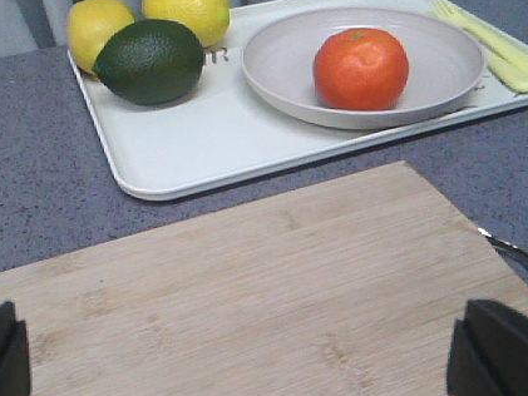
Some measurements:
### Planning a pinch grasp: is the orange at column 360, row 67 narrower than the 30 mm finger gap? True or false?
False.

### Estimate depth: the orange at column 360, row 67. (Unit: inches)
~17.4 in.

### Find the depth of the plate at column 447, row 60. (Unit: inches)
~21.0 in.

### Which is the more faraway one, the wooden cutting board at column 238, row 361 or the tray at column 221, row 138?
The tray.

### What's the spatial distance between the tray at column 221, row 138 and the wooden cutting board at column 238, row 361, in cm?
~21.3 cm.

